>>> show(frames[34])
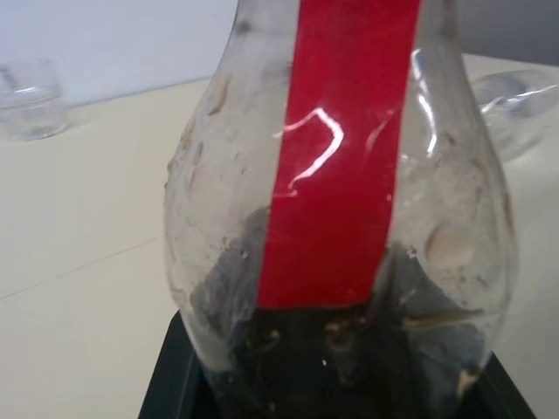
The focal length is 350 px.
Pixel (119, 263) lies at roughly 0.22 m from the camera.
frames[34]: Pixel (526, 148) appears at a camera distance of 0.27 m.
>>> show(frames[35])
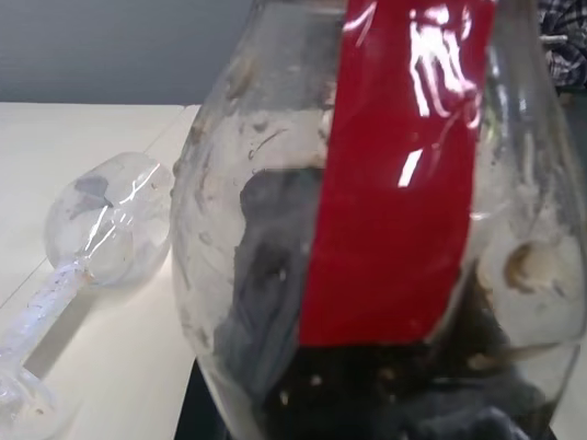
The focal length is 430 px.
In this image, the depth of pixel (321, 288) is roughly 0.06 m.
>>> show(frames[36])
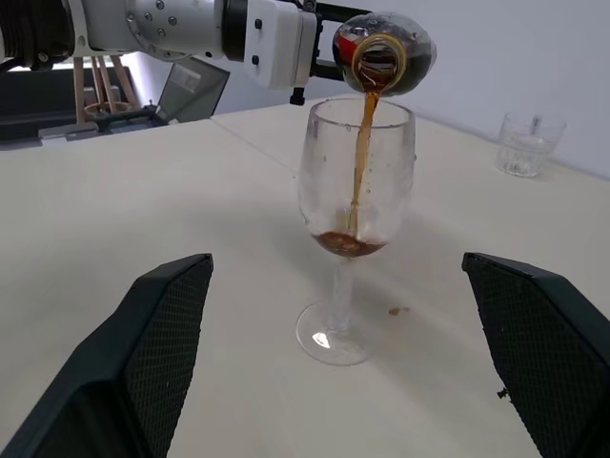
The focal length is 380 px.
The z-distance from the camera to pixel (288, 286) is 0.34 m.
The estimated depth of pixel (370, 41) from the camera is 0.20 m.
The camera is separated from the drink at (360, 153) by 0.19 m.
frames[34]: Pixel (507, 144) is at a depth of 0.26 m.
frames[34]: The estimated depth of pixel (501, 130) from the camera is 0.25 m.
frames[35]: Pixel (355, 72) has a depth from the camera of 0.06 m.
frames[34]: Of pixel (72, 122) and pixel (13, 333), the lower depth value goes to pixel (13, 333).
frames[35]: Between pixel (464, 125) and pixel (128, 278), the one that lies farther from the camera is pixel (128, 278).
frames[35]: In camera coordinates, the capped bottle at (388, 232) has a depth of 0.06 m.
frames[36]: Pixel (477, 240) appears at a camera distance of 0.41 m.
